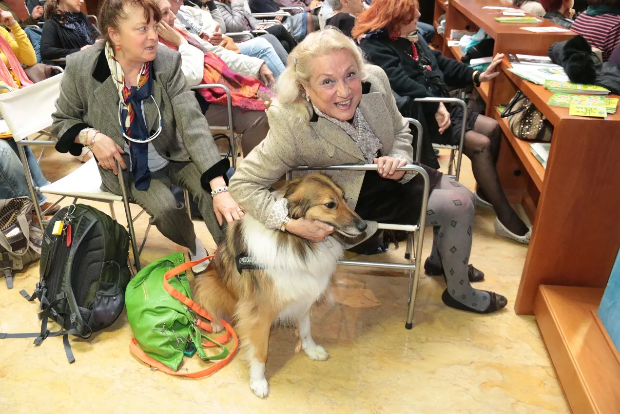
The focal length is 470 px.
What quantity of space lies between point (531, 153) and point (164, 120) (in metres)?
1.72

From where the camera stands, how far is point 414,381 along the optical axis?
1855mm

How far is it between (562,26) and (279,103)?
2341mm

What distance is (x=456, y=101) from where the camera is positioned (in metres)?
2.42

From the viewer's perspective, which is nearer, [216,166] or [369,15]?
[216,166]

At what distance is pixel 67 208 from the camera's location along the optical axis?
2115mm

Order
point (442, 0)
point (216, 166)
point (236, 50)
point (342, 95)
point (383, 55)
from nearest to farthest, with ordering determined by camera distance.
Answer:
point (342, 95) < point (216, 166) < point (383, 55) < point (236, 50) < point (442, 0)

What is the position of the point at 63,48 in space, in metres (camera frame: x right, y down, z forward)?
(-2.01, -1.29, 3.86)

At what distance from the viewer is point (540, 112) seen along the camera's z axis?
2.31 meters

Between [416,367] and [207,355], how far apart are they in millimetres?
857

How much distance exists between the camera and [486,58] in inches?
119

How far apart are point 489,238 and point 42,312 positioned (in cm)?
236

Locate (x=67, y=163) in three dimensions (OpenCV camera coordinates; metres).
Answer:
(-1.94, -0.34, 3.79)

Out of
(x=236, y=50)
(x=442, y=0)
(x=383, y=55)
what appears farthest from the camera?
(x=442, y=0)

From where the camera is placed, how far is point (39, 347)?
2.04m

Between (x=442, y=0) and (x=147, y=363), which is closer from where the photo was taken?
(x=147, y=363)

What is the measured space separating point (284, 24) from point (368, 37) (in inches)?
115

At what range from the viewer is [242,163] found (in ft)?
5.71

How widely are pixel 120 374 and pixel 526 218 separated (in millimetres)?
2426

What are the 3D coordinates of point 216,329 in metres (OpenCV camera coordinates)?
(-0.42, 0.54, 2.11)

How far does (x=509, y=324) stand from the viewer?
212cm

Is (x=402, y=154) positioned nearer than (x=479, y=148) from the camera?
Yes

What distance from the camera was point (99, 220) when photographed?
209cm
